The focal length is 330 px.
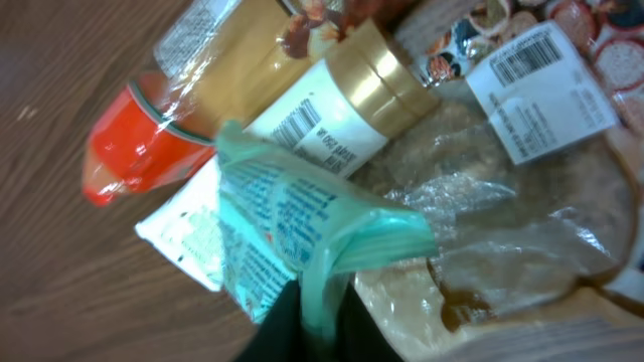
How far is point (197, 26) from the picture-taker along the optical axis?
138 millimetres

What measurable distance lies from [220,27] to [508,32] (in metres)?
0.127

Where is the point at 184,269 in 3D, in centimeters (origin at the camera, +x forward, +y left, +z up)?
(24.1, 10.0, -6.7)

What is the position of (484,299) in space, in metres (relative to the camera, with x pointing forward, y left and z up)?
(0.157, -0.080, -0.058)

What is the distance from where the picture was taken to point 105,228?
11.12 inches

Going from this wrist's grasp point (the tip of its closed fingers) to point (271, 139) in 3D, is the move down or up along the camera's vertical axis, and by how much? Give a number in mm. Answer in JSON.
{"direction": "up", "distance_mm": 54}

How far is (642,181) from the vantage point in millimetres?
132

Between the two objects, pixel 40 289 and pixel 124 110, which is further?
pixel 40 289

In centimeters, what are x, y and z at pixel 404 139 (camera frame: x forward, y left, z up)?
(16.2, -4.2, 2.0)

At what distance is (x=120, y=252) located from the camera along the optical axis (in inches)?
11.13

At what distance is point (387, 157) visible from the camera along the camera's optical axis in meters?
0.166

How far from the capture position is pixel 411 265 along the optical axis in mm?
169

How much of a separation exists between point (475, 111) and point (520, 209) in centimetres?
5.0

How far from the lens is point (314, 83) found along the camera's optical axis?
0.472 ft

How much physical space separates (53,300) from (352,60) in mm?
389

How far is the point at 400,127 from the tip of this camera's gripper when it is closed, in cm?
8.4

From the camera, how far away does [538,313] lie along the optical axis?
149 mm

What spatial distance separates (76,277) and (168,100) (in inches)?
10.47

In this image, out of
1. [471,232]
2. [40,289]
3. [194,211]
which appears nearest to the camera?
[471,232]

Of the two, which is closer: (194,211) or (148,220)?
(194,211)

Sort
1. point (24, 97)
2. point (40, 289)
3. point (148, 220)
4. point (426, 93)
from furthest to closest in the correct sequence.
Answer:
point (40, 289), point (24, 97), point (148, 220), point (426, 93)

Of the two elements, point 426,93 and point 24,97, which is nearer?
point 426,93

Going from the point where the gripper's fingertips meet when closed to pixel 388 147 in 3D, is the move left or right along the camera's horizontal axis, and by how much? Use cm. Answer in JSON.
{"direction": "right", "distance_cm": 3.6}

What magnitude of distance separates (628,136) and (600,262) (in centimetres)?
5.5

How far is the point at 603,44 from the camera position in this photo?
134 mm

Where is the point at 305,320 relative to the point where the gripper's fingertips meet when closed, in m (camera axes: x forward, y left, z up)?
(-0.022, 0.003, 0.003)

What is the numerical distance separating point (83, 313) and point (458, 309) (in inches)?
13.78
